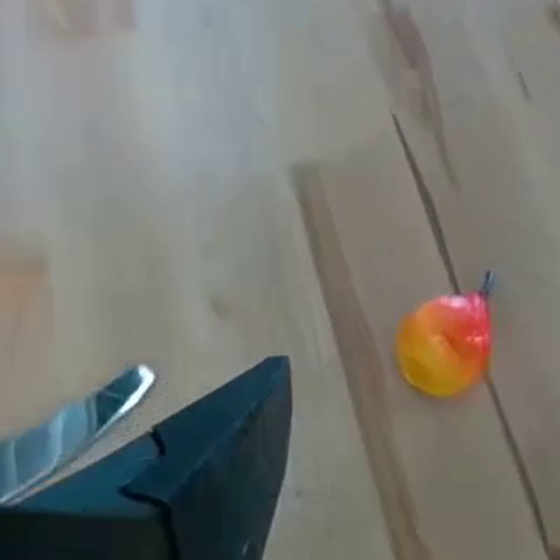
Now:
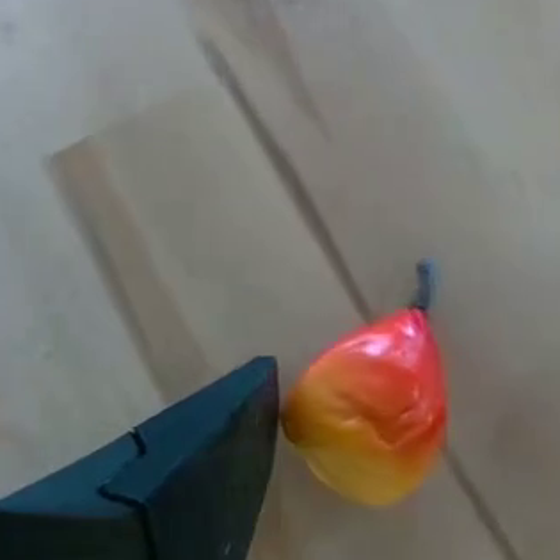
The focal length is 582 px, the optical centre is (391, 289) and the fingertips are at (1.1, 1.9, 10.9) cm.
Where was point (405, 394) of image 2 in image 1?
[469, 330]
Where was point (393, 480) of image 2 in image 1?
[452, 379]
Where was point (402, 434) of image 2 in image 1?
[464, 350]
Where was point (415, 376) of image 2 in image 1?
[476, 322]
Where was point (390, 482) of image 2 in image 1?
[449, 380]
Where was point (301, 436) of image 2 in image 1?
[405, 349]
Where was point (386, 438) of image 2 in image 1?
[455, 349]
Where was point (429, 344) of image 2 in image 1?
[486, 312]
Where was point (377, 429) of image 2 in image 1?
[451, 343]
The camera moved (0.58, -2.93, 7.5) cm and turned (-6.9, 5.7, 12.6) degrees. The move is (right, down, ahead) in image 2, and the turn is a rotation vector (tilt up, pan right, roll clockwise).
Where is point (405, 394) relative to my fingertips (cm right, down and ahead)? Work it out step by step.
In image 1: (469, 330)
Lens distortion: small
With the camera's turn undone = (469, 330) rotated by (6.9, -5.7, -12.6) degrees = (410, 249)
Parallax in y = 249 - 394 = -145 px
Pixels from centre = 249 - 289 = -40 px
Depth = (focal length * move down - pixels from centre * move ahead) / parallax = (582 * (-2.93) - (-40) * 7.5) / (-145) = (-1705.26 - (-300)) / (-145) = -1405.26 / (-145) = 9.7 cm
Right of the camera = (x - centre x) * depth / focal length = (405 - 391) * 9.7 / 582 = 0.2 cm
Down from the camera = (y - centre y) * depth / focal length = (394 - 289) * 9.7 / 582 = 1.7 cm
From the fingertips = (right, down, depth) - fingertips = (0.2, 1.7, 9.7) - (1.1, 1.9, 10.9) = (-0.9, -0.2, -1.2) cm
Between the fingers? yes
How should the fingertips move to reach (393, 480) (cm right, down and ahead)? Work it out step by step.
In image 1: (452, 379)
Lens distortion: small
With the camera's turn undone = (452, 379) rotated by (6.9, -5.7, -12.6) degrees = (404, 299)
Parallax in y = 299 - 480 = -181 px
Pixels from centre = 299 - 289 = 10 px
Depth = (focal length * move down - pixels from centre * move ahead) / parallax = (582 * (-2.93) - 10 * 7.5) / (-181) = (-1705.26 - 75) / (-181) = -1780.26 / (-181) = 9.8 cm
Right of the camera = (x - centre x) * depth / focal length = (393 - 391) * 9.8 / 582 = 0.0 cm
Down from the camera = (y - centre y) * depth / focal length = (480 - 289) * 9.8 / 582 = 3.2 cm
From the fingertips = (right, down, depth) - fingertips = (0.0, 3.2, 9.8) - (1.1, 1.9, 10.9) = (-1.1, 1.3, -1.1) cm
Between the fingers? yes
